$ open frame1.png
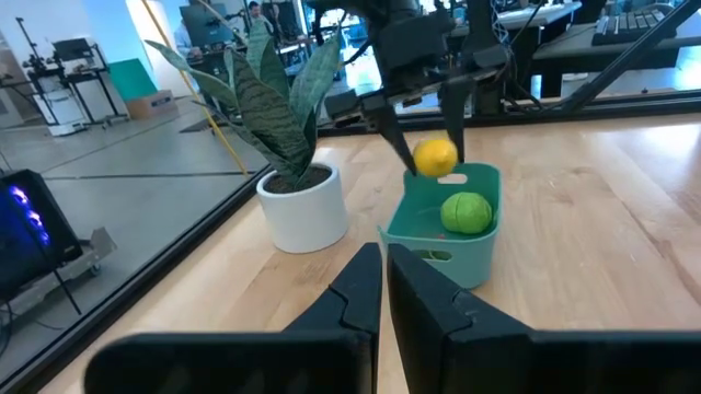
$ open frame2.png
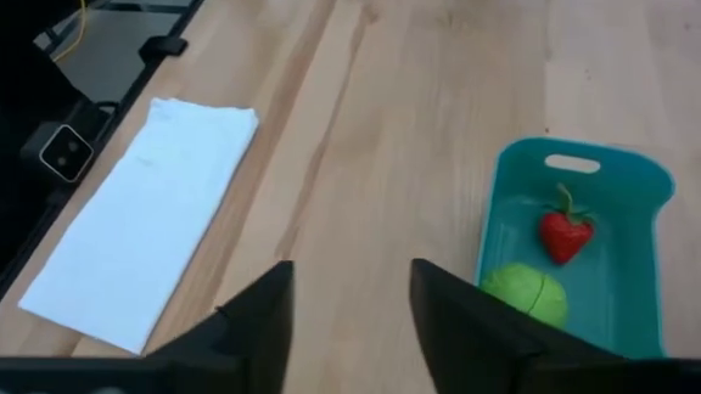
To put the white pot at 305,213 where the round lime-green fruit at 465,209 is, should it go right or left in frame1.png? right
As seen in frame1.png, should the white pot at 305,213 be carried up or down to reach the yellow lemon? up
